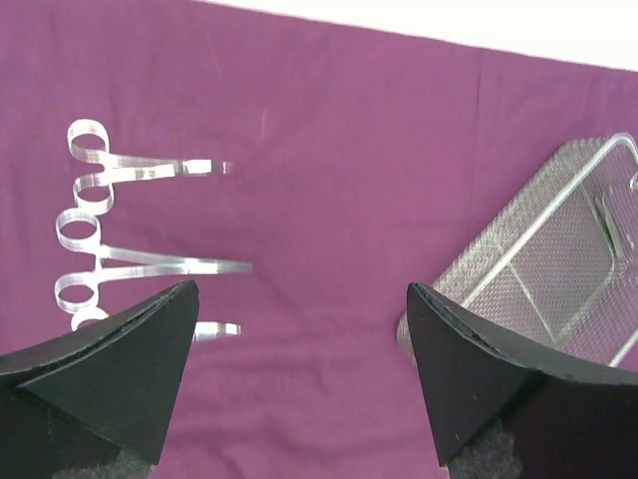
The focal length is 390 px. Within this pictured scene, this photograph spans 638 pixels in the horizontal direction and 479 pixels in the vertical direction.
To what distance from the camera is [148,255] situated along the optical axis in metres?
0.327

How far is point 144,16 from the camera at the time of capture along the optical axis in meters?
0.298

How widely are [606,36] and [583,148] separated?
163 millimetres

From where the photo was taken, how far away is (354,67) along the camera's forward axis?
36.8 cm

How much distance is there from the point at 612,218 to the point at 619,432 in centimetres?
59.1

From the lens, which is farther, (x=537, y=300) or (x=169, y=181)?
(x=537, y=300)

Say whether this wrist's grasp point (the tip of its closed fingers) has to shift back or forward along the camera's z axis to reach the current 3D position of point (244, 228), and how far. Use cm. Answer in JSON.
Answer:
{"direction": "forward", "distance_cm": 20.5}

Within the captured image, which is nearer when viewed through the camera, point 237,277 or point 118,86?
point 118,86

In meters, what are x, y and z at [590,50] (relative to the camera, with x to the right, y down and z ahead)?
(0.337, -0.238, 0.477)

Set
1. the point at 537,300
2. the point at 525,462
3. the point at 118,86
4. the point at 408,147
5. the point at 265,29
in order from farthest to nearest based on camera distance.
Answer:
the point at 537,300 → the point at 408,147 → the point at 265,29 → the point at 118,86 → the point at 525,462

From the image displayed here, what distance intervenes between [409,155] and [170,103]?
0.233 metres

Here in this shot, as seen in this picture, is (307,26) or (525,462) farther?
(307,26)

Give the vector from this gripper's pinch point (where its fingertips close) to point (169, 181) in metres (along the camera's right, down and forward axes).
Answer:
(-0.117, -0.069, 0.175)

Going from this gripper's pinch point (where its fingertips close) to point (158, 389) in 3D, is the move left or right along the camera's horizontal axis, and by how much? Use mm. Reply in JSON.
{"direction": "left", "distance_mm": 41}

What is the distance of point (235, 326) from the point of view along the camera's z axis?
0.366 m

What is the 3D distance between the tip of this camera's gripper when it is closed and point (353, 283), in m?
0.261

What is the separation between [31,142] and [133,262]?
0.114 m

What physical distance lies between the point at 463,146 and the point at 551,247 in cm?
19.9

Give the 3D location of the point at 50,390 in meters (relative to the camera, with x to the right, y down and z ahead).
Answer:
(-0.046, 0.026, 0.068)

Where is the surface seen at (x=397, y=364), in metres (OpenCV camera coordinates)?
(0.091, 0.136, 0.443)

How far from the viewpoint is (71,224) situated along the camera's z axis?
303 millimetres

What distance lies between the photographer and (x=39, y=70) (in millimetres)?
280

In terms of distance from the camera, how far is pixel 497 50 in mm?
425

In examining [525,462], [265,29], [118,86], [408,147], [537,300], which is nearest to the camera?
[525,462]

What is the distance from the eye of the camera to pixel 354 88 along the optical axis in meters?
0.372

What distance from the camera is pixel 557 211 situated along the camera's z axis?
499 mm

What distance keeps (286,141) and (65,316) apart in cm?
23.6
